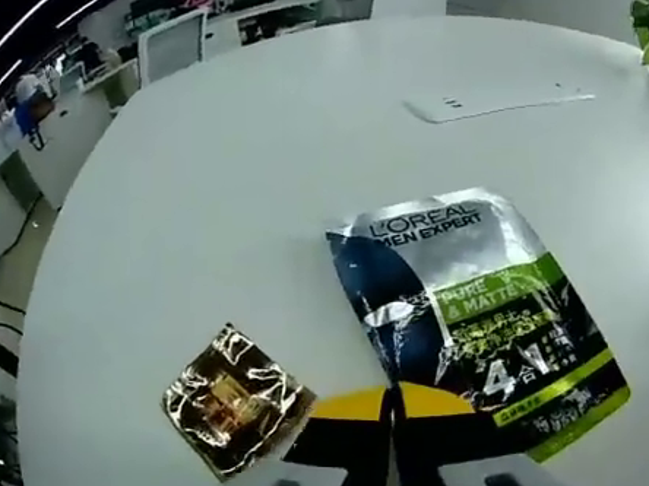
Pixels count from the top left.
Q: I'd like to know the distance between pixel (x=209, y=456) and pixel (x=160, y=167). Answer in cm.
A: About 28 centimetres apart.
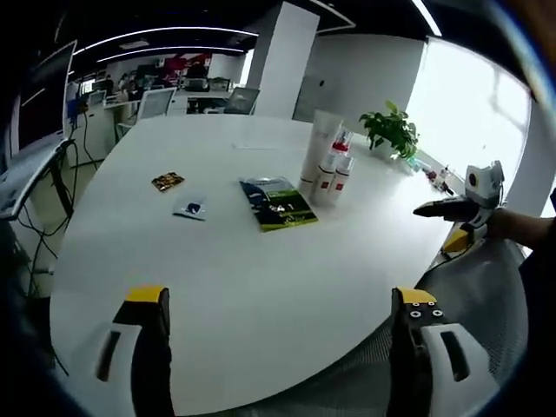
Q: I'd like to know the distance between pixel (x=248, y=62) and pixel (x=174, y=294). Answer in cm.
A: About 555 centimetres apart.
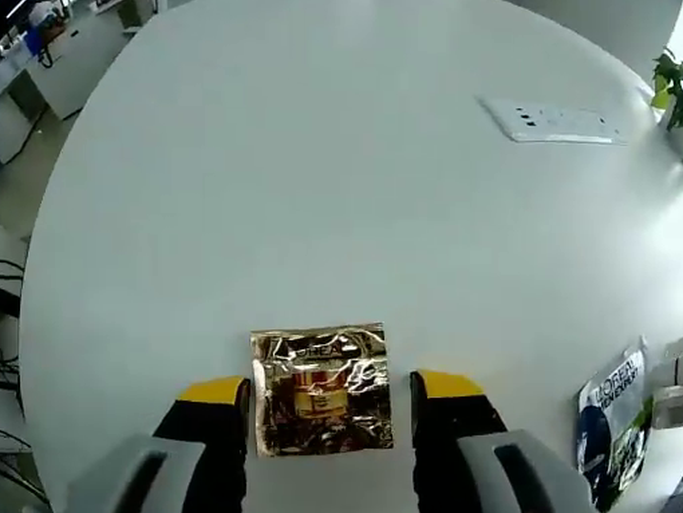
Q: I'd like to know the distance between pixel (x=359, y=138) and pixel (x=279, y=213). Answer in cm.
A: About 8 centimetres apart.
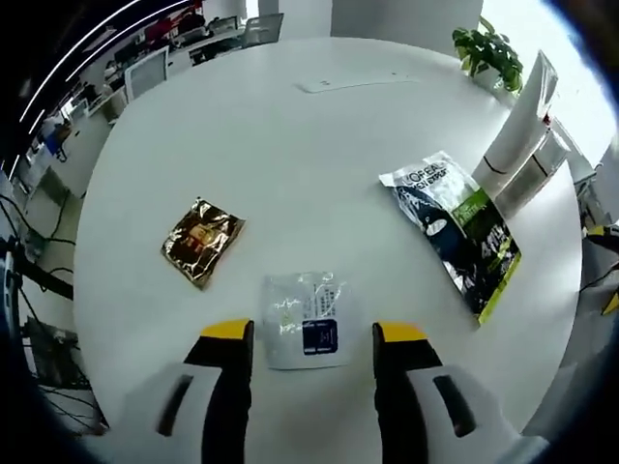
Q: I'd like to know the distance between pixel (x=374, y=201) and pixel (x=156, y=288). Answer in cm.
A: About 20 centimetres apart.
